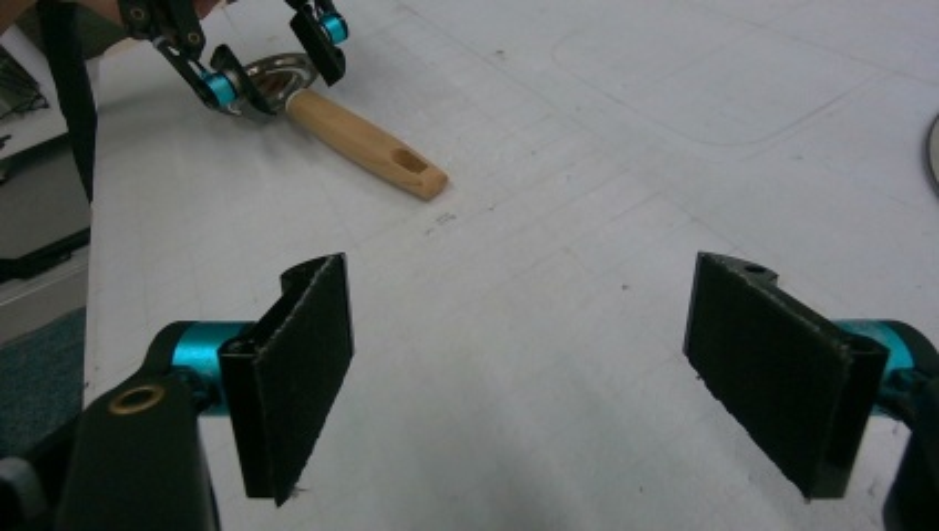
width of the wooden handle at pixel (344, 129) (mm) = 21
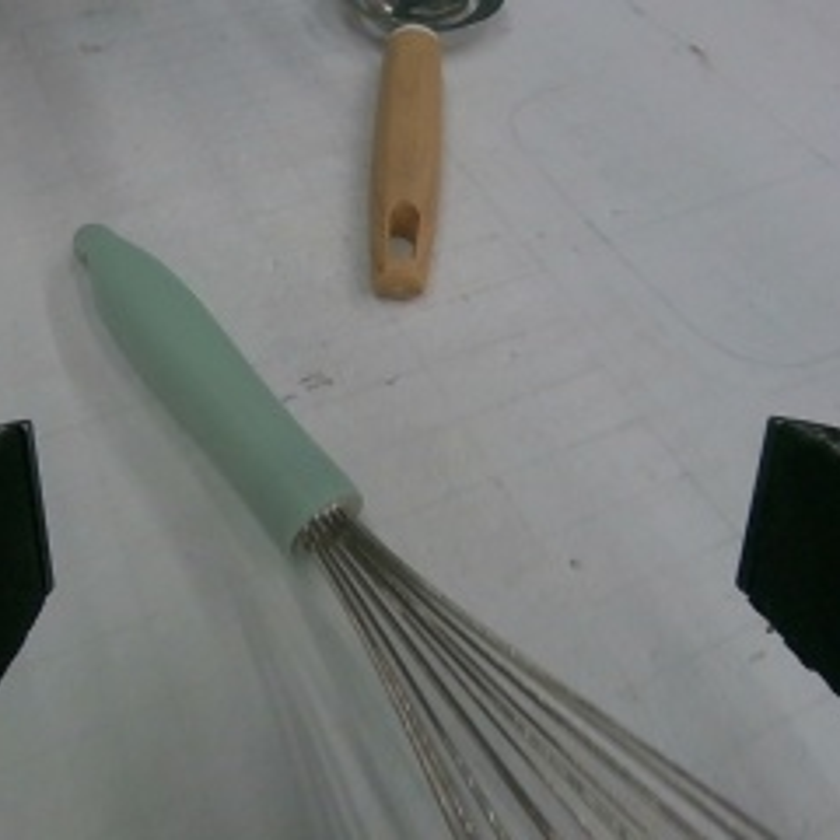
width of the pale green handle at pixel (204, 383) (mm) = 24
